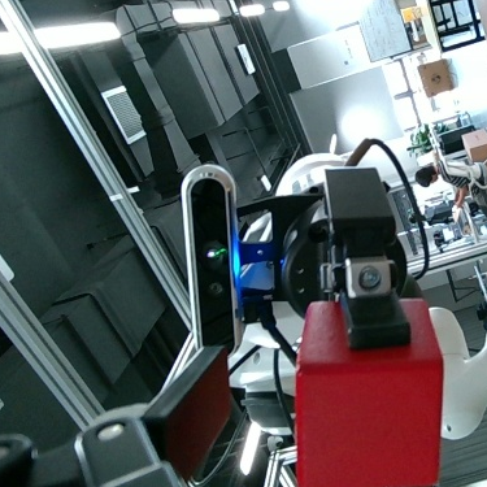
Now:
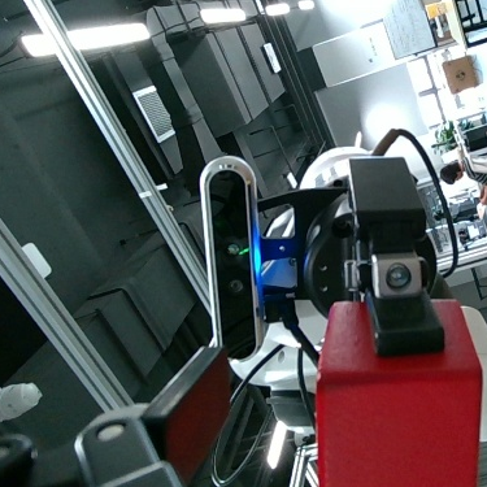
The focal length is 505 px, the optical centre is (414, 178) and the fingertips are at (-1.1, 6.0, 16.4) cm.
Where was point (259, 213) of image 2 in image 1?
[238, 219]
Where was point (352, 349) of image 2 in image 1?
[328, 344]
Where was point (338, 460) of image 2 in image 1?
[315, 442]
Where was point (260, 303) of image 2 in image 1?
[239, 304]
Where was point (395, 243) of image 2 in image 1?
[367, 248]
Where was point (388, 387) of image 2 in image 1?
[360, 377]
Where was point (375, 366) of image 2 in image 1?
[349, 358]
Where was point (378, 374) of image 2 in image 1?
[351, 365]
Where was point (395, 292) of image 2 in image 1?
[367, 292]
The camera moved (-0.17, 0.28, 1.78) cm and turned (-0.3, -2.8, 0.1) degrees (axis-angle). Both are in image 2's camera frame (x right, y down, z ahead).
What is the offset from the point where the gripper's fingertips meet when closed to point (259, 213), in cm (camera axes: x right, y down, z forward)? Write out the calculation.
Same point in image 1: (238, 219)
Lens distortion: small
Without the rotation = (238, 219) rotated by (0.3, 2.8, -0.1) degrees = (265, 216)
Parallax in x = 265 - 259 = 6 px, too small to triangulate
Depth ~ 30.8 cm
Right of the camera ~ -9.6 cm
Down from the camera ~ 2.1 cm
From the fingertips = (right, down, depth) - fingertips = (-9.6, 2.1, 30.8) - (-1.1, 6.0, 16.4) = (-8.5, -3.9, 14.4) cm
Between the fingers? no
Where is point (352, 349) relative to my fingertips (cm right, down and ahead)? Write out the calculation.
Same point in image 1: (328, 344)
Lens distortion: small
Without the rotation = (328, 344) rotated by (0.3, 2.8, -0.1) degrees = (354, 340)
Parallax in y = 340 - 349 = -9 px, too small to triangulate
Depth ~ 16.3 cm
Right of the camera = (x - centre x) * depth / focal length = (352 - 414) * 16.3 / 505 = -2.0 cm
Down from the camera = (y - centre y) * depth / focal length = (349 - 178) * 16.3 / 505 = 5.5 cm
From the fingertips = (right, down, depth) - fingertips = (-2.0, 5.5, 16.3) - (-1.1, 6.0, 16.4) = (-0.9, -0.5, -0.1) cm
Between the fingers? yes
